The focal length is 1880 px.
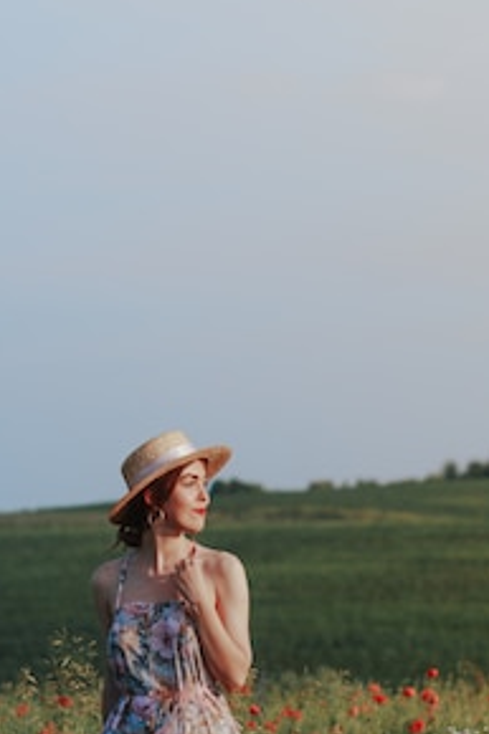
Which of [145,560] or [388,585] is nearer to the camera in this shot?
[145,560]

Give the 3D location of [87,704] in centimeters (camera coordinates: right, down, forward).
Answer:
(-84, 181, 1011)

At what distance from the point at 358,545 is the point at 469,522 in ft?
14.5

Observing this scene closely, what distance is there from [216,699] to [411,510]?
35.7 metres

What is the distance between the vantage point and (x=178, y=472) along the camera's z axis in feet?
20.9

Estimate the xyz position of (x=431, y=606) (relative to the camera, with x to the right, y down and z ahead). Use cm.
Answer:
(243, 312, 2475)

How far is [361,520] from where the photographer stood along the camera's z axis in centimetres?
3979

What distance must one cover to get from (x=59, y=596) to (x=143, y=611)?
20584 millimetres

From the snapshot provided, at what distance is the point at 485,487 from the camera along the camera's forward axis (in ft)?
149

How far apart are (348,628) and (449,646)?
5.62 feet

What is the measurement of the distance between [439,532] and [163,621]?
1162 inches

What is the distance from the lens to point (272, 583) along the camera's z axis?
2779cm

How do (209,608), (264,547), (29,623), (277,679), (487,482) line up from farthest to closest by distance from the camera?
(487,482)
(264,547)
(29,623)
(277,679)
(209,608)

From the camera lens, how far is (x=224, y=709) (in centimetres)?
636

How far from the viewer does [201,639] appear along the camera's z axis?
6283 mm

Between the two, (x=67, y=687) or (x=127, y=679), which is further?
(x=67, y=687)

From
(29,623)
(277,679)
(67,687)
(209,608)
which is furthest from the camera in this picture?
(29,623)

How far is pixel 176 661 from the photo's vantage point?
6.31 m

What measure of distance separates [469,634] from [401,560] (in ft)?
28.3

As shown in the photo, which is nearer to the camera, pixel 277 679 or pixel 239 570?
pixel 239 570

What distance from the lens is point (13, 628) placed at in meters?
23.3

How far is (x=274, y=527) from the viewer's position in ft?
124

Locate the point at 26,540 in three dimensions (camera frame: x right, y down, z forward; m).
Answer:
(-4.30, 3.43, 37.09)
